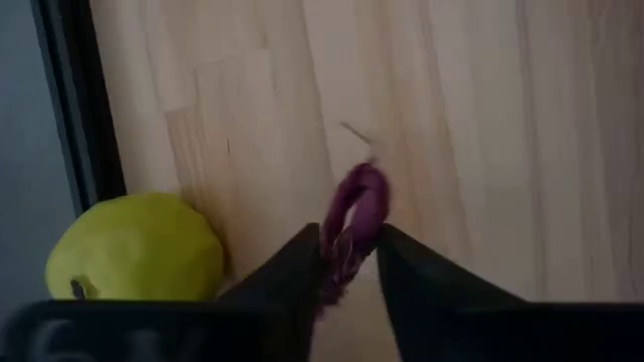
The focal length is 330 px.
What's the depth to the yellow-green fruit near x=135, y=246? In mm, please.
approximately 134 mm
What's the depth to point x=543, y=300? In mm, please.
approximately 141 mm
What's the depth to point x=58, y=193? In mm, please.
approximately 204 mm
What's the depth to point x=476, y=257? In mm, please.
approximately 147 mm
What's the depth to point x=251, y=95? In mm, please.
approximately 168 mm
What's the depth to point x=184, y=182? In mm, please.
approximately 183 mm
